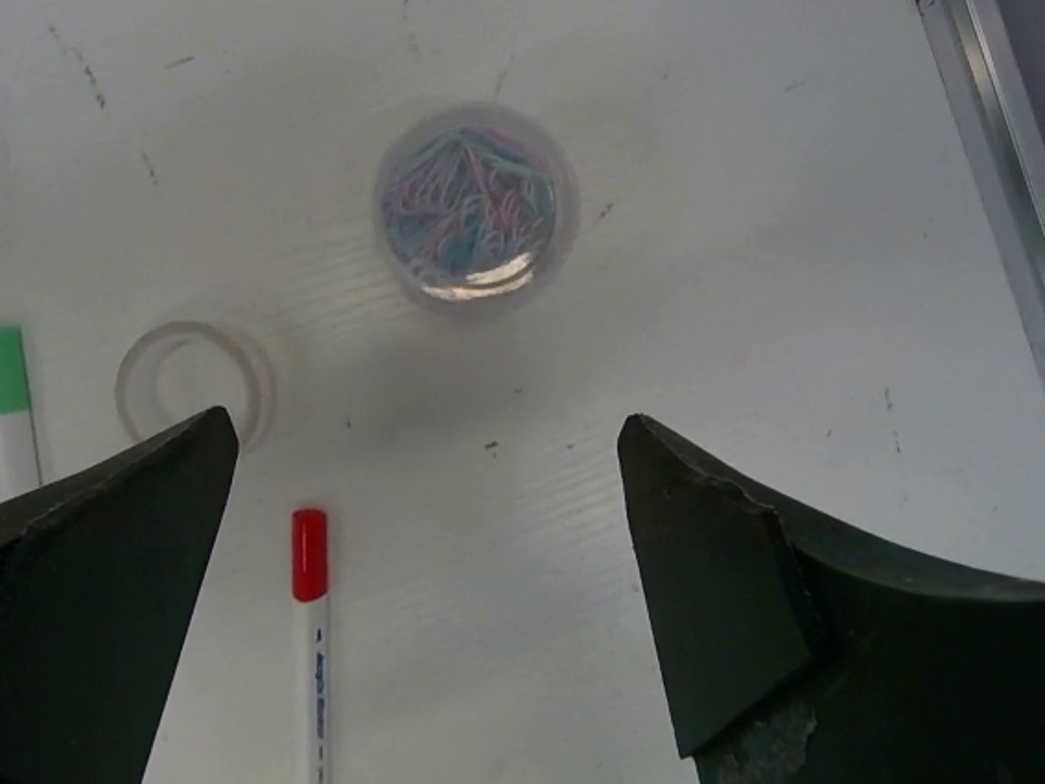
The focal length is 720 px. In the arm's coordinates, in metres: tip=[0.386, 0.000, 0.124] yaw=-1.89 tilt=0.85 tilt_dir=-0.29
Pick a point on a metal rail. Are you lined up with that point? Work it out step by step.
Metal rail: pixel (972, 65)
Spot straight below the gripper: (449, 388)
Error right in the image ≈ 0.187 m
Error up in the image ≈ 0.117 m
Image right, in the arm's axes = (cos(yaw), sin(yaw)) = (cos(-1.89), sin(-1.89)) = (-0.314, -0.949)
Image up, in the arm's axes = (-sin(yaw), cos(yaw)) = (0.949, -0.314)
Move = error right × image right + error up × image up = 0.187 × (-0.314, -0.949) + 0.117 × (0.949, -0.314) = (0.052, -0.214) m
Goal = tip + move = (0.386, 0.000) + (0.052, -0.214) = (0.438, -0.214) m
Length of the move = √(0.052² + (-0.214)²) = 0.220 m
Lined up (within 0.02 m)? 0.220 ≥ 0.02, so no
